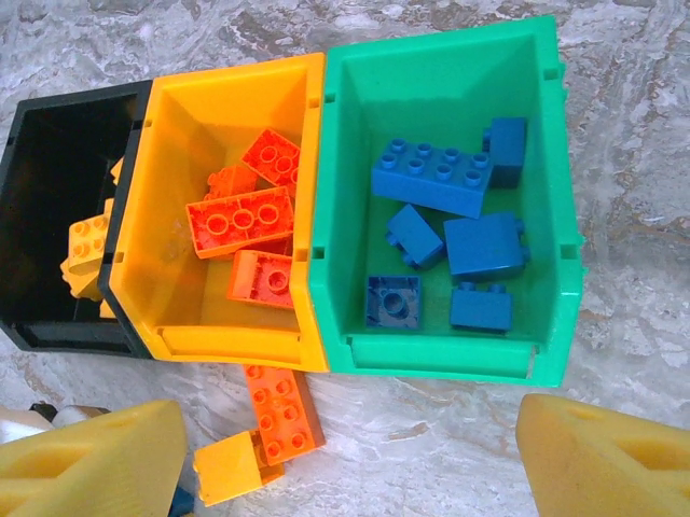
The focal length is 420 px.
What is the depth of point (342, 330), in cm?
22.2
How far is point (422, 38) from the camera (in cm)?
22.6
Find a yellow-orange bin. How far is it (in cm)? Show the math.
Position in the image: (205, 119)
Endpoints: (216, 70), (219, 361)
Apparent span = √((219 − 216)² + (361 − 70)²) = 291 px
Real span ≈ 18.0 cm
Distance = focal length × real span ÷ apparent span = 420 × 18.0 ÷ 291 = 26.0 cm
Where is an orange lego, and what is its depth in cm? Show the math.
Position in the image: (291, 431)
Endpoints: (257, 416), (312, 401)
Apparent span = √((312 − 257)² + (416 − 401)²) = 57 px
Real span ≈ 3.5 cm
Distance = focal length × real span ÷ apparent span = 420 × 3.5 ÷ 57 = 25.8 cm
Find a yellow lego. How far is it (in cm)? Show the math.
Position in the image: (231, 465)
Endpoints: (225, 440), (245, 492)
Apparent span = √((245 − 225)² + (492 − 440)²) = 56 px
Real span ≈ 3.1 cm
Distance = focal length × real span ÷ apparent span = 420 × 3.1 ÷ 56 = 23.2 cm
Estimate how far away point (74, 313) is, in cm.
33.5
